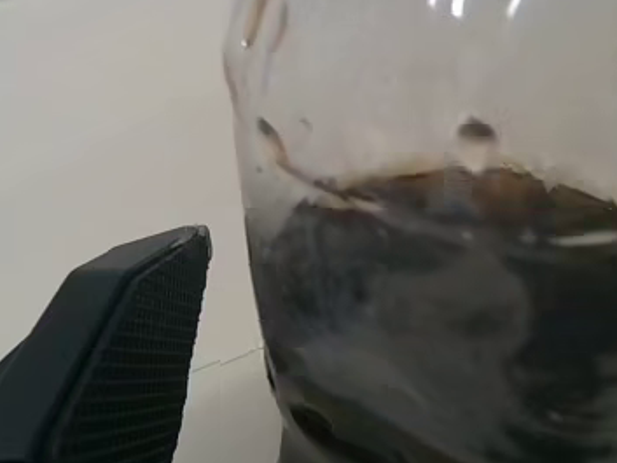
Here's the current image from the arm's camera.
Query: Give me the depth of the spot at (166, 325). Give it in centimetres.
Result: 8.8 centimetres.
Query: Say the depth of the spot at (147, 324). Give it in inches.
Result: 3.2 inches.
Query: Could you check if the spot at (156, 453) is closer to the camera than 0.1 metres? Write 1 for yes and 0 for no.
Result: 1
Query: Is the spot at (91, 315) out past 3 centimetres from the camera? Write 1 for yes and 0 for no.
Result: 1
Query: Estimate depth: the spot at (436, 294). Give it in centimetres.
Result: 7.4 centimetres.
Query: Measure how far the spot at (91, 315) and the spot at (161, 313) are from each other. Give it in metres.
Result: 0.013 metres.
